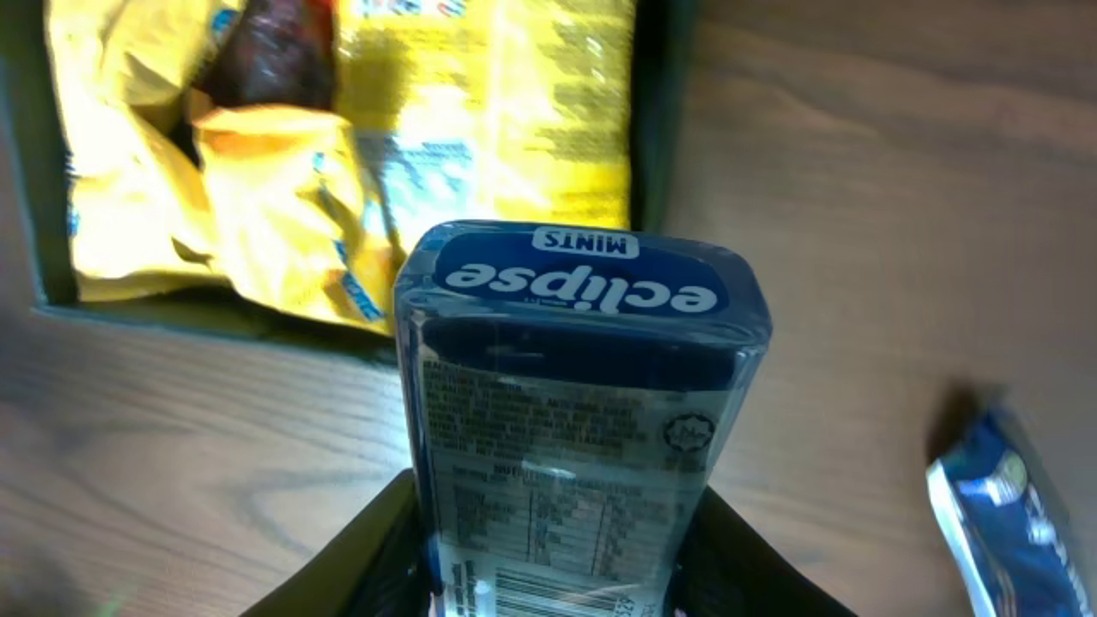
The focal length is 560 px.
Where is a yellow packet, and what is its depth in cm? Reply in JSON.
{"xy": [305, 251], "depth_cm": 15.8}
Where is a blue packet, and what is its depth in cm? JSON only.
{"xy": [585, 333], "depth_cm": 5.4}
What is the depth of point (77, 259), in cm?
18.3
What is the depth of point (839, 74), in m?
0.192
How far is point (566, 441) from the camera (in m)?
0.061
